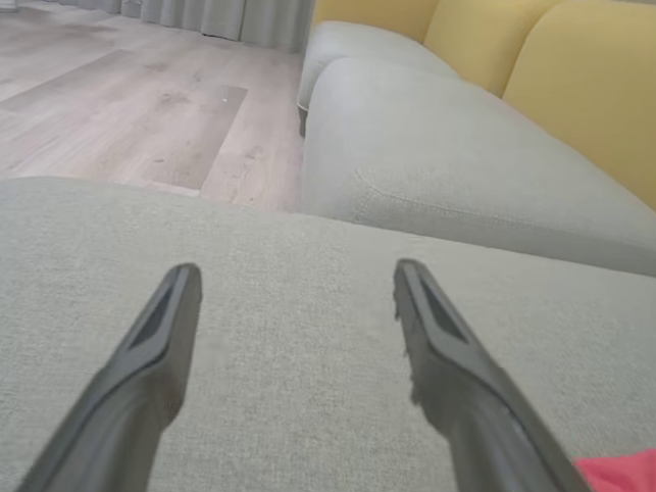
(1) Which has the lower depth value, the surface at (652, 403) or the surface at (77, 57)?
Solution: surface at (652, 403)
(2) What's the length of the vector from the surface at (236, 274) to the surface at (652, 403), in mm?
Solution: 290
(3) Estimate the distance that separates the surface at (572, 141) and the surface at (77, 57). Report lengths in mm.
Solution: 2143
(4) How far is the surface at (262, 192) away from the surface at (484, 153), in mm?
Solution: 721
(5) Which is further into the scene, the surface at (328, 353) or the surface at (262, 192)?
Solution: surface at (262, 192)
